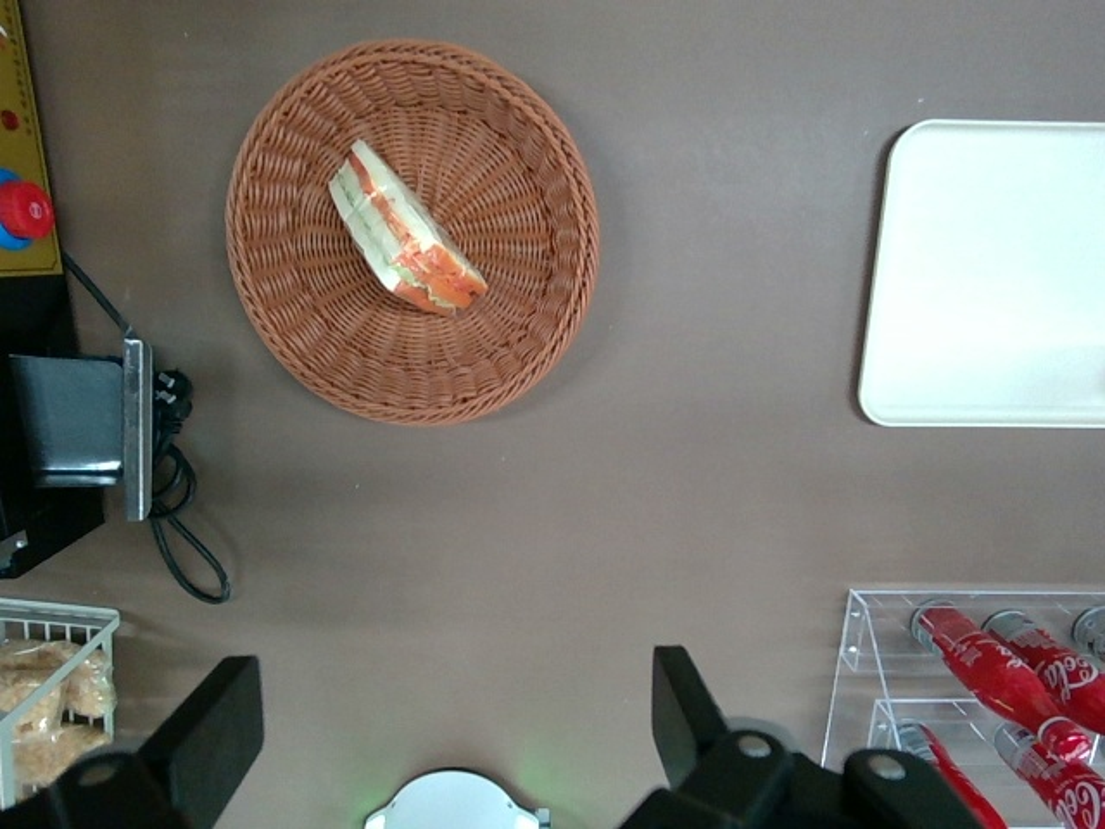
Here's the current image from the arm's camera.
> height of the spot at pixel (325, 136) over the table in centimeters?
1.6
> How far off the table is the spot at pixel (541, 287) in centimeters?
2.1
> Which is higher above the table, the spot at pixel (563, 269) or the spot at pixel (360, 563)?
spot at pixel (563, 269)
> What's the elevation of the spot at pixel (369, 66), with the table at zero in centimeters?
4.8
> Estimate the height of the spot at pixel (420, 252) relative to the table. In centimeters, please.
12.1
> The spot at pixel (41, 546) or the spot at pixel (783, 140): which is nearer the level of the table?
spot at pixel (783, 140)
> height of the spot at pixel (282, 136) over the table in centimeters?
4.2
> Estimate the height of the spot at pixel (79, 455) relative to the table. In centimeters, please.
5.7
